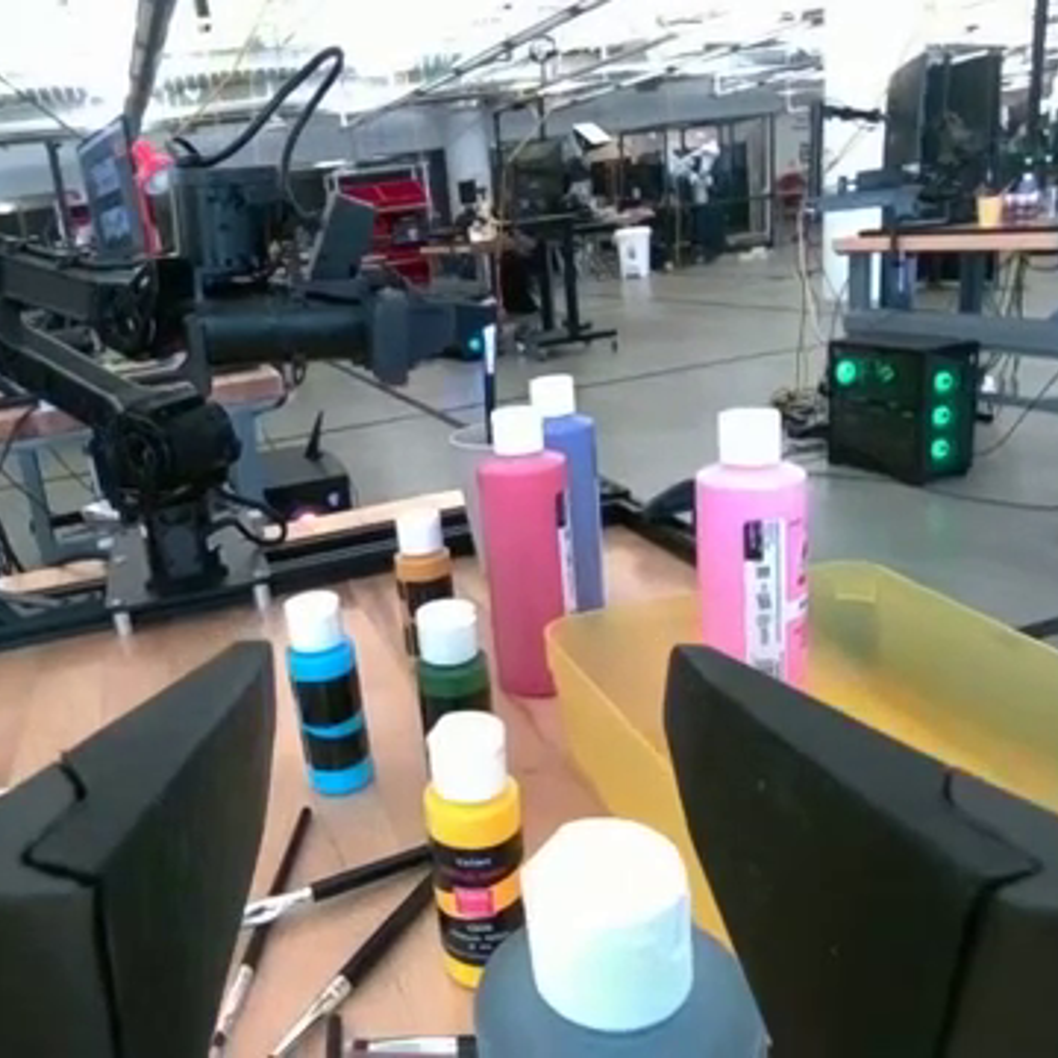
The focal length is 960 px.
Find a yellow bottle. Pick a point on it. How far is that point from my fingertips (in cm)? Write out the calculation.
Where the fingertips would meet: at (485, 684), depth ≈ 10.9 cm
Yellow bottle: at (471, 797), depth ≈ 32.6 cm
Ahead = object depth - fingertip depth = 32.6 - 10.9 = 21.7 cm
Right of the fingertips ≈ 1.7 cm
Down from the fingertips ≈ 7.6 cm
Straight-line distance = √(ahead² + right² + down²) = √(21.7² + 1.7² + 7.6²) = 23.1 cm
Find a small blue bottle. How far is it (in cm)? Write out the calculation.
Location: (321, 659)
Edge pixels: (310, 592), (343, 795)
Size in the image = √((343 - 310)² + (795 - 592)²) = 206 px
Real size ≈ 10.5 cm
Depth = focal length · real size / size in the image = 960 · 10.5 / 206 = 48.9 cm
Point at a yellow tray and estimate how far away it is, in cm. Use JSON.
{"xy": [980, 695], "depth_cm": 43.7}
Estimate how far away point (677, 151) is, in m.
5.28
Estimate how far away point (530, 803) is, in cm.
45.4
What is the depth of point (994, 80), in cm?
330.7
